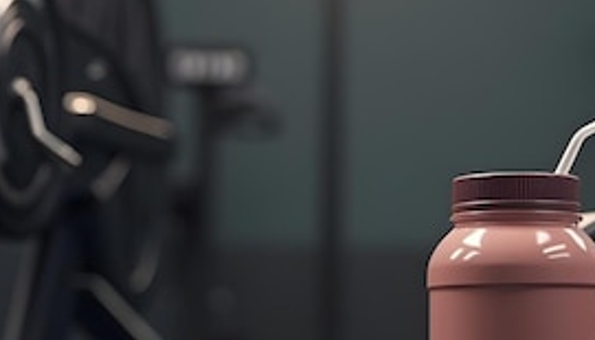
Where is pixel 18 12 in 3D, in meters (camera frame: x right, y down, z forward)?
(-0.39, -0.22, 2.29)

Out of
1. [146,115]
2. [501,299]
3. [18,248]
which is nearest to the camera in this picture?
[501,299]

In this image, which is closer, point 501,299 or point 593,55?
point 501,299

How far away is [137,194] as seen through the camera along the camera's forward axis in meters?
3.00

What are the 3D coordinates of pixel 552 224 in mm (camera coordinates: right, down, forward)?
(209, 45, 1325)

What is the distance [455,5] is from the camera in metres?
6.22

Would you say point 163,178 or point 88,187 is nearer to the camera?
point 88,187

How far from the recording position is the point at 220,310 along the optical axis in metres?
5.55

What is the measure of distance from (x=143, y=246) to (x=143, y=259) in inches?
1.0

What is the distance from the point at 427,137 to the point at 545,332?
486 cm

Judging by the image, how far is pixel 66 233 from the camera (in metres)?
2.65

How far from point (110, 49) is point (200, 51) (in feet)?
7.04

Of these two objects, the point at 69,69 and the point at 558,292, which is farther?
the point at 69,69

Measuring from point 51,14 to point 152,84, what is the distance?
2.15ft

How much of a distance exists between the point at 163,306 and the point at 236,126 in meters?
0.86

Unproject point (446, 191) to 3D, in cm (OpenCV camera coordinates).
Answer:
(57, 8, 622)

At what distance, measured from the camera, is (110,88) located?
109 inches

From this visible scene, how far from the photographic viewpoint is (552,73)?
242 inches

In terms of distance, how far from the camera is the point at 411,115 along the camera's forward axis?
6155mm

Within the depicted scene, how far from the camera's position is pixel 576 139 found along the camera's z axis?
54.0 inches

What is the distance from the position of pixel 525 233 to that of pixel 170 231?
407 centimetres

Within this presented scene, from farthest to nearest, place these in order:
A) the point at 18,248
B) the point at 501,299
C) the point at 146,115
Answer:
the point at 18,248 → the point at 146,115 → the point at 501,299

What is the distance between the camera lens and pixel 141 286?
2.99 m
